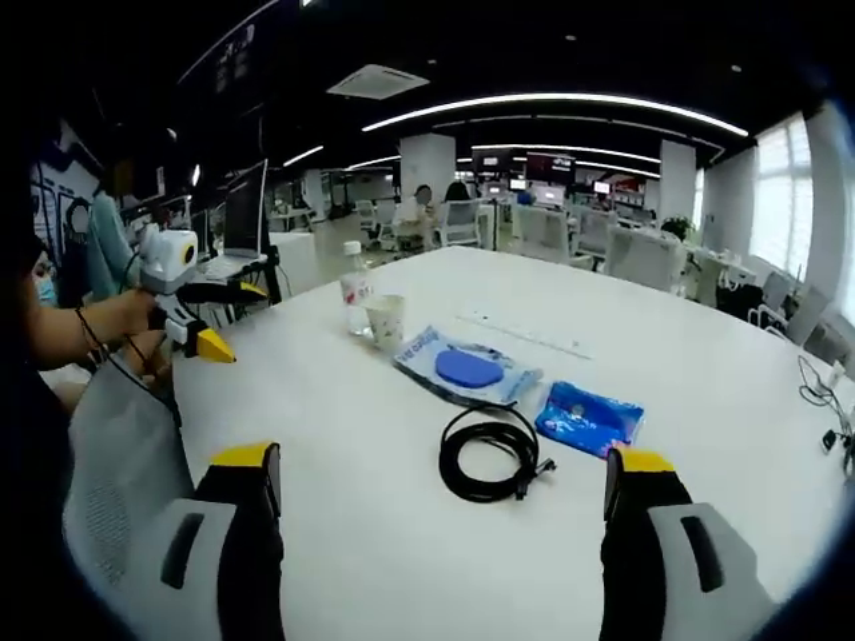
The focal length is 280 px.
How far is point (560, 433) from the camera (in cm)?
30.3
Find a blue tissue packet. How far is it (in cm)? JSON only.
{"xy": [580, 419], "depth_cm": 31.3}
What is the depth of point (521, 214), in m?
1.951
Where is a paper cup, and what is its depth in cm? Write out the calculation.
Location: (388, 327)
Endpoints: (383, 295), (383, 350)
Span in the image = 350 - 295 = 55 px
True span ≈ 10.0 cm
Depth = focal length × true span / span in the image = 280 × 10.0 / 55 = 50.9 cm
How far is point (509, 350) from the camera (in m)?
0.485
